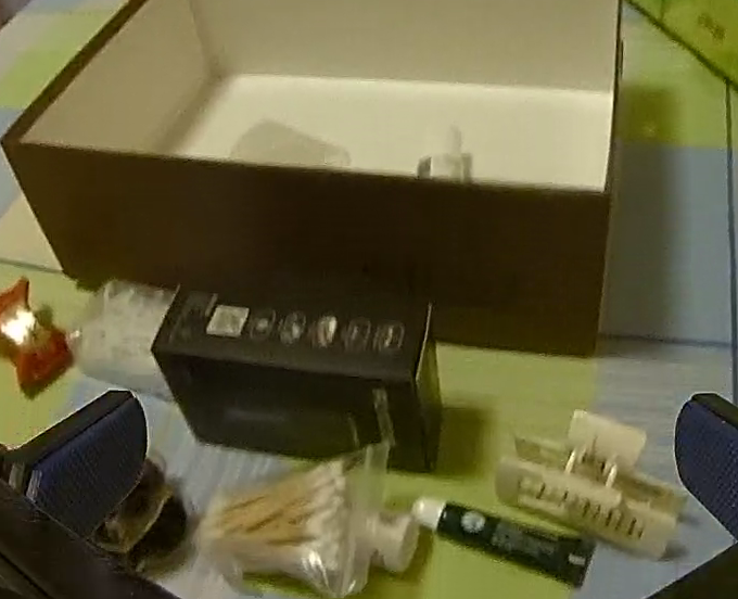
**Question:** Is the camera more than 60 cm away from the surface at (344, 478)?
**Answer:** No.

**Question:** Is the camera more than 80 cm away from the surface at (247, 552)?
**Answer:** No.

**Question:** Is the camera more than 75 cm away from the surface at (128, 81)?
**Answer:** No.

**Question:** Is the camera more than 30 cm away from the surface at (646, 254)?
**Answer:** Yes.

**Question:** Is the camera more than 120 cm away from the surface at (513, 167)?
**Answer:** No.

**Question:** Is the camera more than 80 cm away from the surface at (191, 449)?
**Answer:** No.

